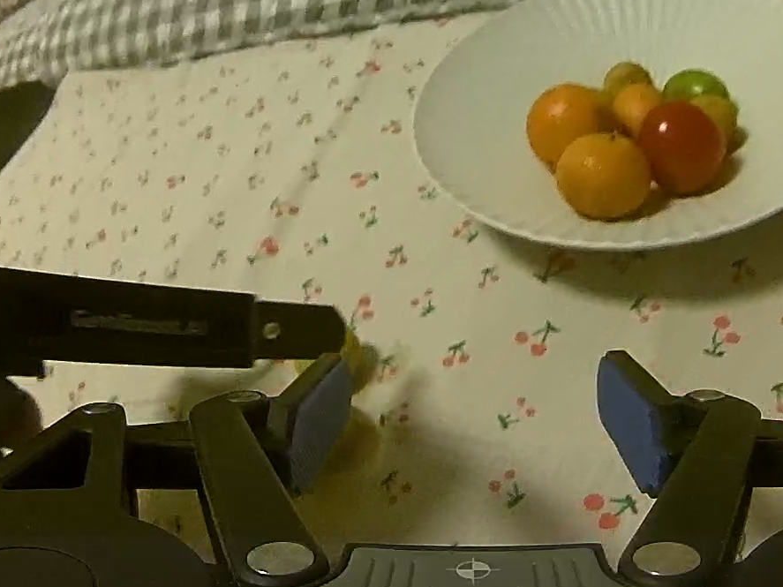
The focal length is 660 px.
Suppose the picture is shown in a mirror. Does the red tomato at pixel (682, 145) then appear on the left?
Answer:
Yes
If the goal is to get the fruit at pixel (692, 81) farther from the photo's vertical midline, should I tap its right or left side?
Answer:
Left
